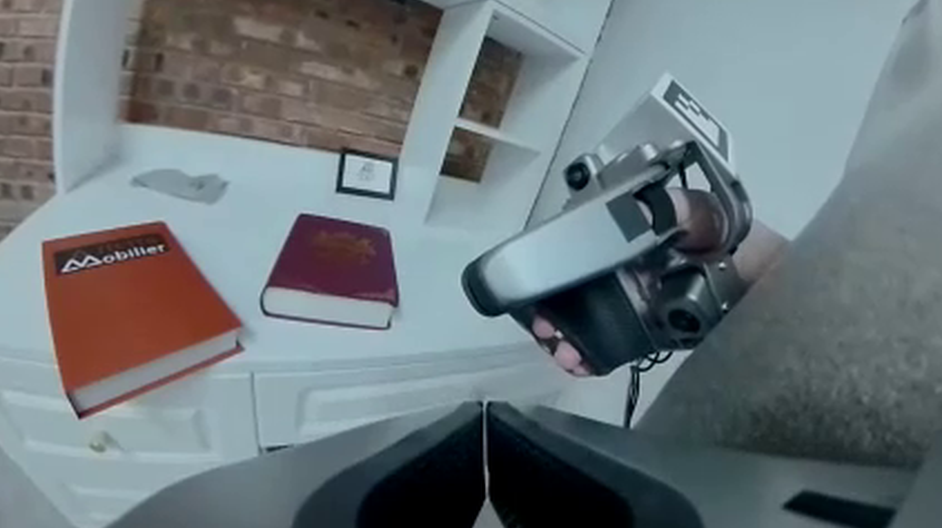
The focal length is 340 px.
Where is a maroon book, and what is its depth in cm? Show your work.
Position in the image: (330, 277)
Edge pixels: (275, 263), (394, 280)
Size in the image = √((394 - 275)² + (280 - 263)²) = 120 px
Real size ≈ 15.4 cm
Depth = focal length × real size / size in the image = 340 × 15.4 / 120 = 43.6 cm
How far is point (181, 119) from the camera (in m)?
0.635
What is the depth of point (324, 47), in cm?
73.0
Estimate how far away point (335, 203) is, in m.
0.726
